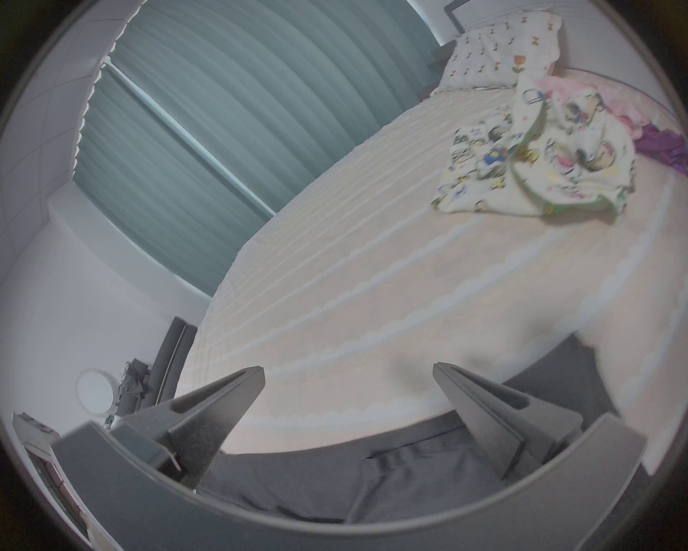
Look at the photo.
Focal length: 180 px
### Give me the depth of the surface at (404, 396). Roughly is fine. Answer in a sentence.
The surface at (404, 396) sits 14 centimetres from the camera.

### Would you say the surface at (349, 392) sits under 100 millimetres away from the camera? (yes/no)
no

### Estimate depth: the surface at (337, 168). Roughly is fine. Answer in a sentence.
The distance from the camera to the surface at (337, 168) is 82 centimetres.

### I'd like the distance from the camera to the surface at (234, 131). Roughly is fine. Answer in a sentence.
In camera coordinates, the surface at (234, 131) has a depth of 99 centimetres.

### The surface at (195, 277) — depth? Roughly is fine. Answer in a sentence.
In camera coordinates, the surface at (195, 277) has a depth of 190 centimetres.

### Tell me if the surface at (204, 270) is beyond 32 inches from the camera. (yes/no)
yes

